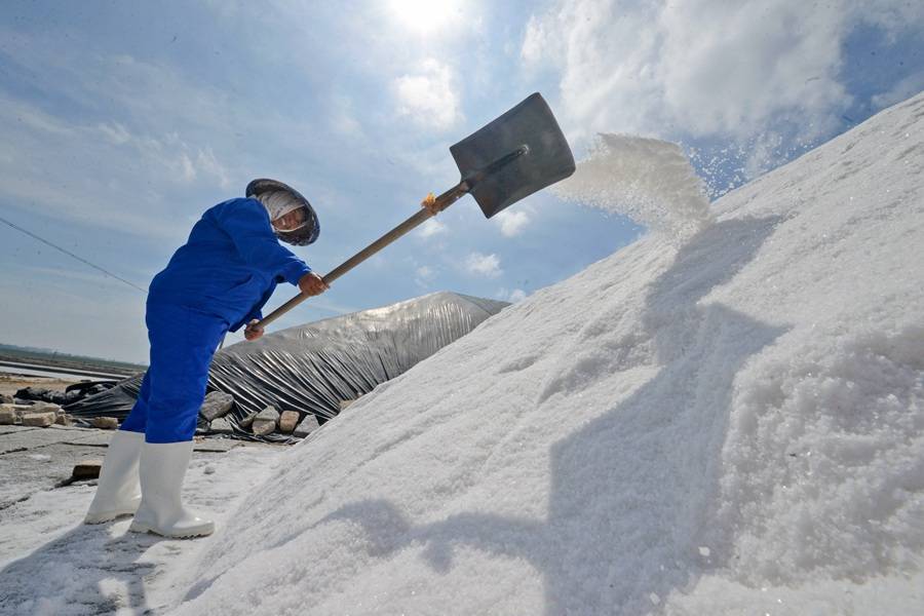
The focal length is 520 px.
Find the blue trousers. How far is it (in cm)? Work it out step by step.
Location: (175, 372)
Endpoints: (157, 441), (190, 309)
Span in pixels = sqrt((190 - 157)^2 + (441 - 309)^2) = 136 px
Real span ≈ 52.4 cm
Distance = focal length * real span / span in pixels = 520 * 52.4 / 136 = 200.4 cm
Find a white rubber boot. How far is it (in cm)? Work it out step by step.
Location: (166, 493)
Endpoints: (159, 443), (171, 536)
Span in pixels = sqrt((171 - 159)^2 + (536 - 443)^2) = 94 px
Real span ≈ 34.6 cm
Distance = focal length * real span / span in pixels = 520 * 34.6 / 94 = 191.4 cm
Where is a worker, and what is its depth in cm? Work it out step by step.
Location: (189, 348)
Endpoints: (124, 514), (275, 182)
Span in pixels = sqrt((275 - 124)^2 + (514 - 182)^2) = 365 px
Real span ≈ 144.8 cm
Distance = focal length * real span / span in pixels = 520 * 144.8 / 365 = 206.3 cm
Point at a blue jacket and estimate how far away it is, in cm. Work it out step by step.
Location: (228, 264)
Endpoints: (148, 303), (277, 239)
Span in pixels = sqrt((277 - 148)^2 + (303 - 239)^2) = 144 px
Real span ≈ 58.5 cm
Distance = focal length * real span / span in pixels = 520 * 58.5 / 144 = 211.2 cm
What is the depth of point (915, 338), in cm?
88.3
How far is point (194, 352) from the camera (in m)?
2.005
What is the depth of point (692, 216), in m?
1.929
